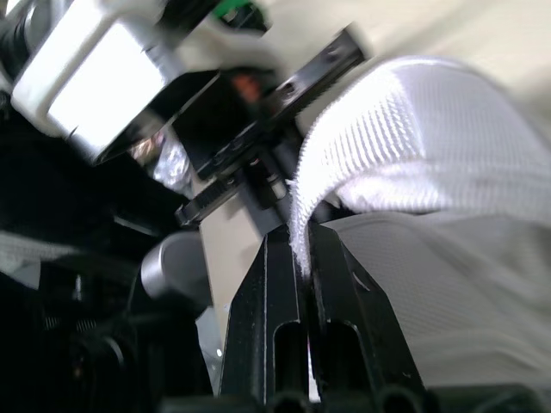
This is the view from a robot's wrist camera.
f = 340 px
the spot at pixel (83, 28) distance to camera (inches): 3.1
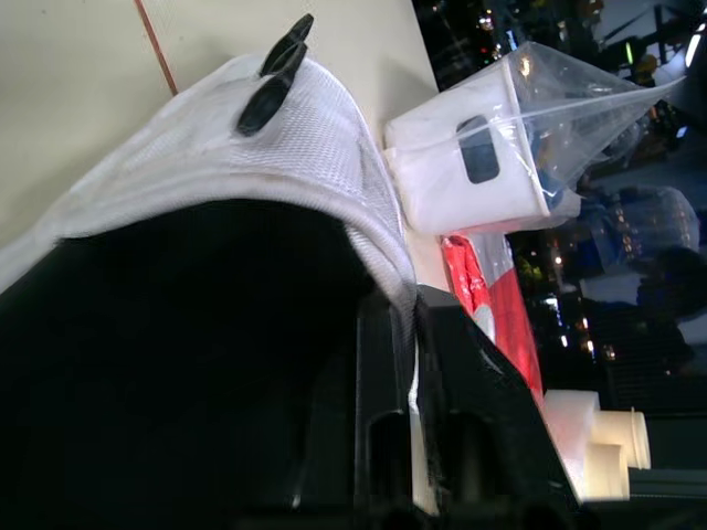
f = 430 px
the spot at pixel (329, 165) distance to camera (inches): 3.4
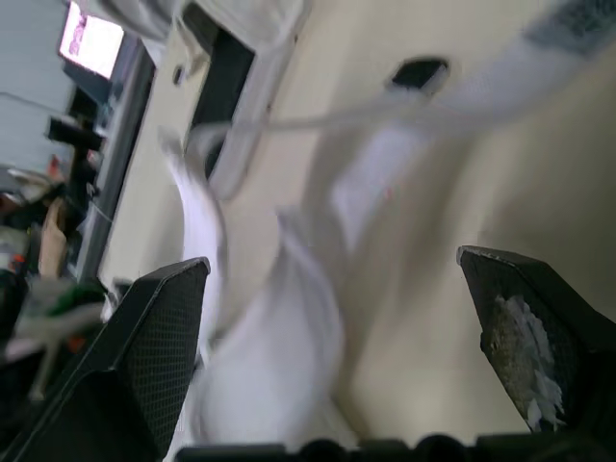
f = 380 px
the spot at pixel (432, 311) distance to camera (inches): 4.7
